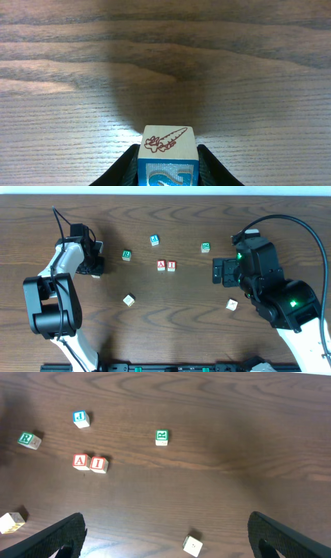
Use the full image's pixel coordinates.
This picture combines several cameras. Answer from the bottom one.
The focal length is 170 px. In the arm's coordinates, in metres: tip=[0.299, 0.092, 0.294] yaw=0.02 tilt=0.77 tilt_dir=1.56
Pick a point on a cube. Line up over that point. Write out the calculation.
Cube: at (80, 461)
Going straight down, the gripper lands at: (161, 523)
Offset right in the image ≈ -0.190 m
Offset up in the image ≈ 0.137 m
Image right, in the arm's axes = (cos(yaw), sin(yaw)) = (cos(0.02), sin(0.02)) = (1.000, 0.020)
Image up, in the arm's axes = (-sin(yaw), cos(yaw)) = (-0.020, 1.000)
Move = offset right × image right + offset up × image up = -0.190 × (1.000, 0.020) + 0.137 × (-0.020, 1.000) = (-0.193, 0.133) m
Target = tip + move = (0.299, 0.092) + (-0.193, 0.133) = (0.106, 0.225) m
Distance to move = √((-0.193)² + 0.133²) = 0.234 m
Lined up before moving (within 0.02 m)? 0.234 ≥ 0.02, so no
